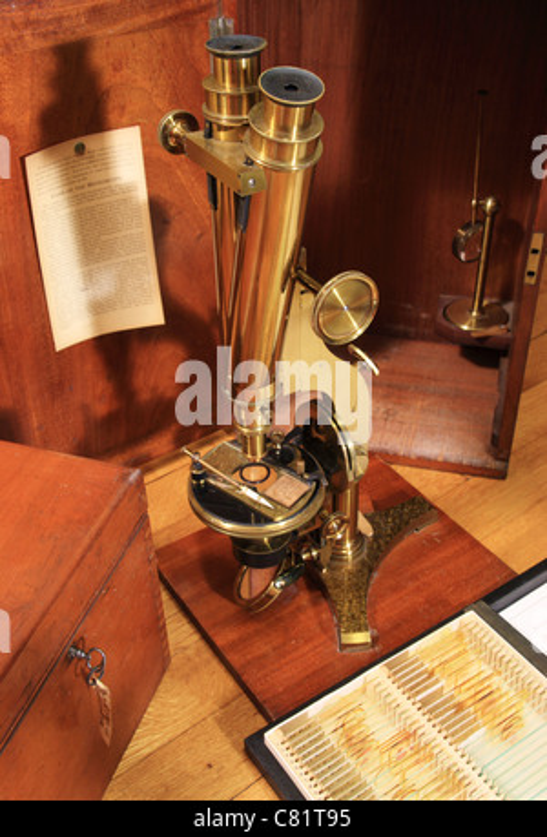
Length of the brass microscope (longest side) (m)?
0.411
Can you tell how far the brass microscope is from the camera (m)?
0.903
Work out how far the yellowed paper document is from the camera's viewpoint. Answer in m.
1.007
